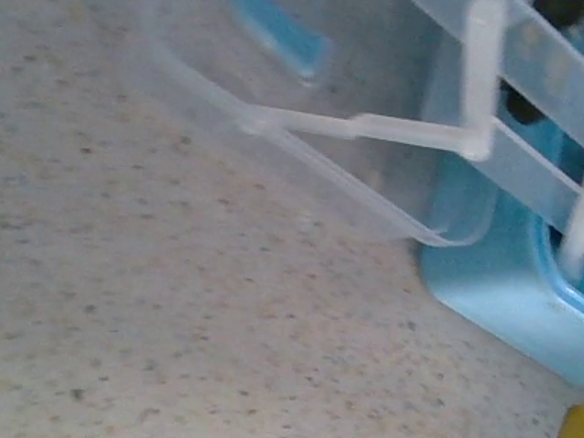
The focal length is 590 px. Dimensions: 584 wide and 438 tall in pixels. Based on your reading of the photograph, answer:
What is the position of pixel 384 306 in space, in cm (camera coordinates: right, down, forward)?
(4.2, 4.0, 27.5)

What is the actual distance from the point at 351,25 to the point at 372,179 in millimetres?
82

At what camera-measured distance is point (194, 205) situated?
23.1 centimetres

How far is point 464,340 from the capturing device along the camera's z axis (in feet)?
0.98

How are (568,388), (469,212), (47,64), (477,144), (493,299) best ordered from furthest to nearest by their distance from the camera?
1. (568,388)
2. (493,299)
3. (469,212)
4. (47,64)
5. (477,144)

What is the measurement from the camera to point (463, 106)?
0.602 ft

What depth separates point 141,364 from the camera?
0.674 feet

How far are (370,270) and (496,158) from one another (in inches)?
3.57

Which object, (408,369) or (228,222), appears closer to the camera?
(228,222)

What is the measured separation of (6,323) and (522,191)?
0.18 meters

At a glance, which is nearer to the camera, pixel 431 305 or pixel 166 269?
pixel 166 269

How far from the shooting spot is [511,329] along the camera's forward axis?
0.29 metres

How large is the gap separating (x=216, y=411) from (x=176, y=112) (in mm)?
117

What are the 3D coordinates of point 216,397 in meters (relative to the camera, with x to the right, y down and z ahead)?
(-0.028, 0.067, 0.218)

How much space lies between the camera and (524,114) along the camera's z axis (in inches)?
8.75

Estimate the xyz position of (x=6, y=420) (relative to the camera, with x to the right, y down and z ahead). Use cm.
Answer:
(-8.9, 6.3, 17.7)

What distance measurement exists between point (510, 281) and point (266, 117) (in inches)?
4.80

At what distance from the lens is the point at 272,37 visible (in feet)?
0.86

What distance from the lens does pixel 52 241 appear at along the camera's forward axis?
0.20 m

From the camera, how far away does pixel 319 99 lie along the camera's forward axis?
27.9 cm

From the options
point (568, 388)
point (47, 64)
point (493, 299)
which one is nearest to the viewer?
point (47, 64)

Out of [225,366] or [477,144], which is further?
[225,366]

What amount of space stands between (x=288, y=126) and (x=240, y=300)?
0.244 feet
